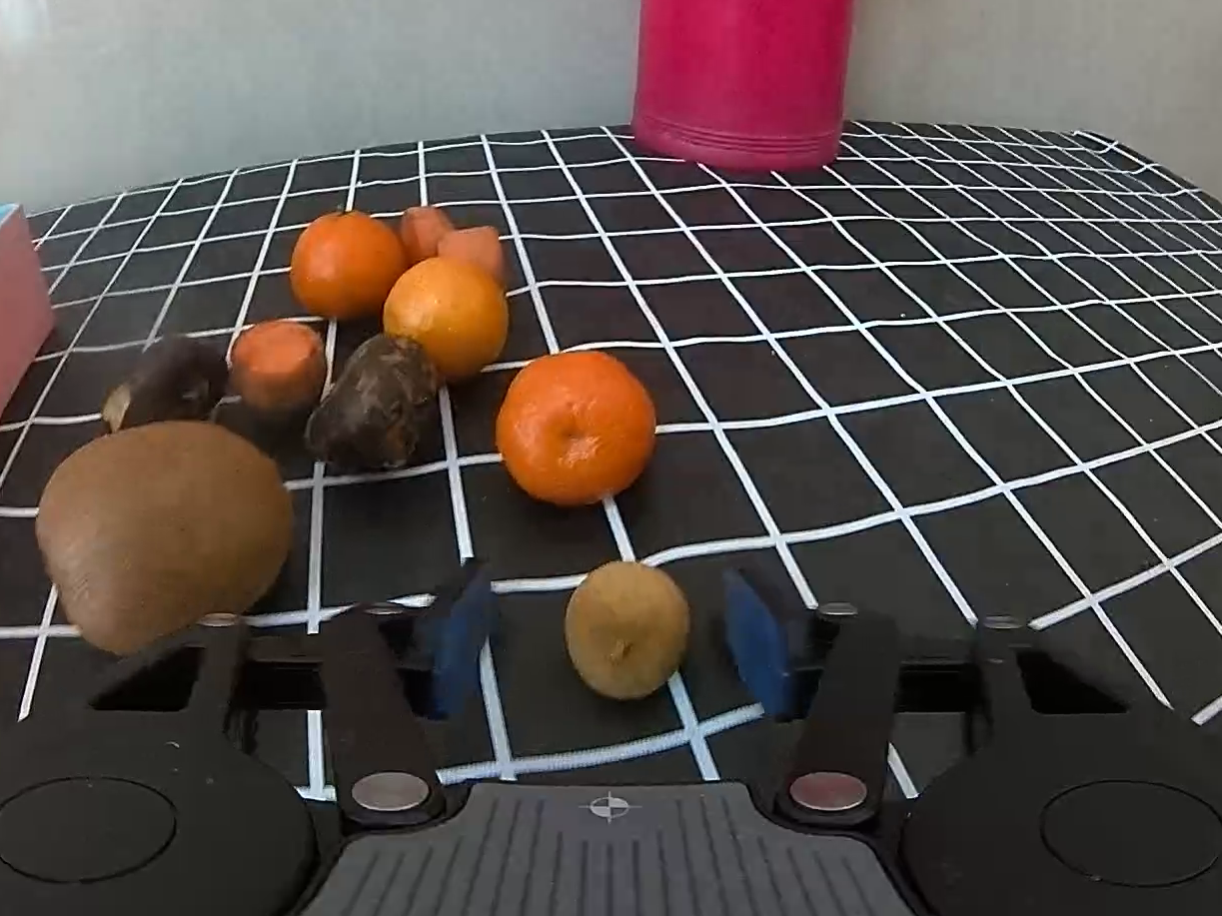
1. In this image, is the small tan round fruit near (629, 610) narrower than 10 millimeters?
No
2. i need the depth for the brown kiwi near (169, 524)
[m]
0.134 meters
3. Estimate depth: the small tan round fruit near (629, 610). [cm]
14.3 centimeters
